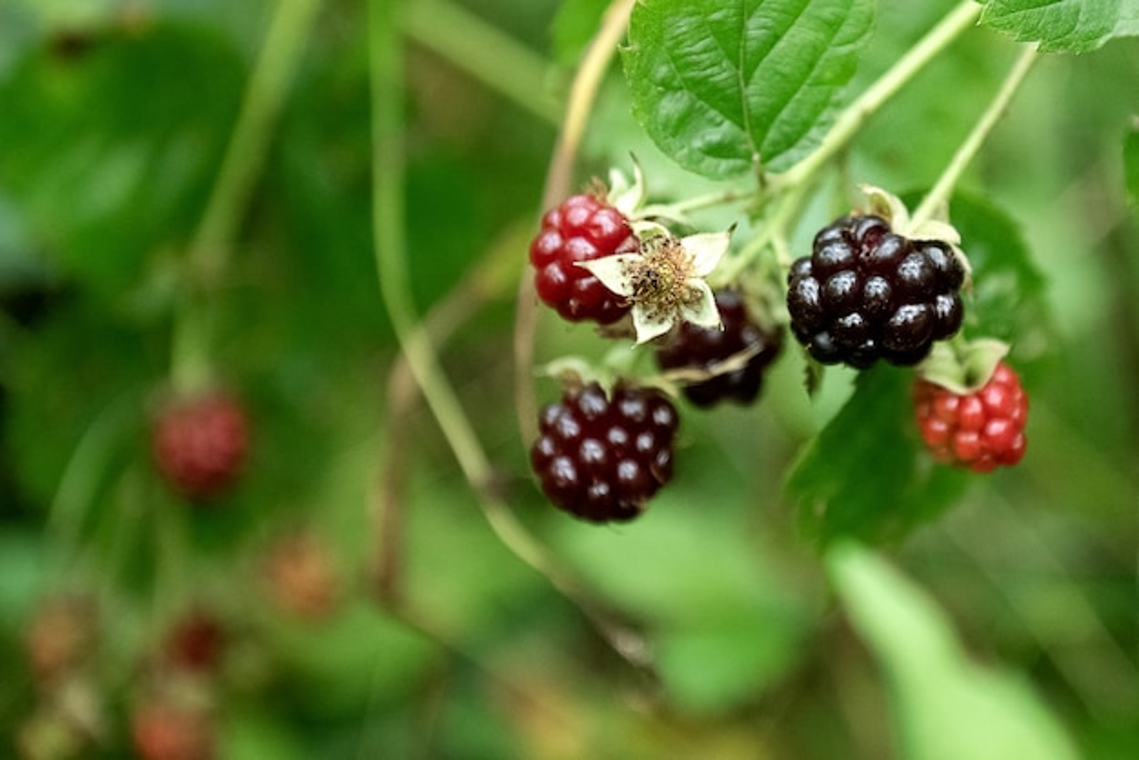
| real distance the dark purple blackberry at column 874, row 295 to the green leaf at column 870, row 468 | 0.040 m. |
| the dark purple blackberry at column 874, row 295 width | 0.016 m. |
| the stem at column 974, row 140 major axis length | 0.021 m. |
